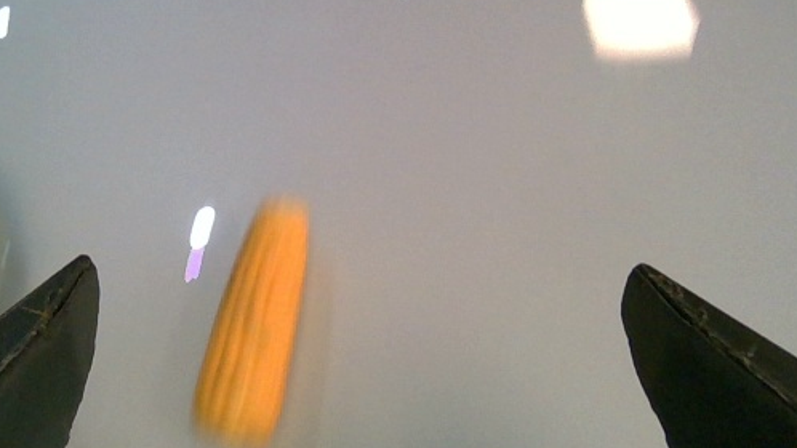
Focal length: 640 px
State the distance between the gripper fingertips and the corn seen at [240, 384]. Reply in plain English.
It measures 27.6 centimeters.
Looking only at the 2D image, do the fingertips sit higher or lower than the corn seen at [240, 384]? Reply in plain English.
In the 2D image, the fingertips appear higher than the corn seen at [240, 384].
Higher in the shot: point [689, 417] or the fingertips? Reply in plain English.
In the shot, the fingertips appear higher than point [689, 417].
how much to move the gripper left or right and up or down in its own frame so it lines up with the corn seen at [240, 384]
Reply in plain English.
Go 4.5 centimeters to the left and 22.1 centimeters down.
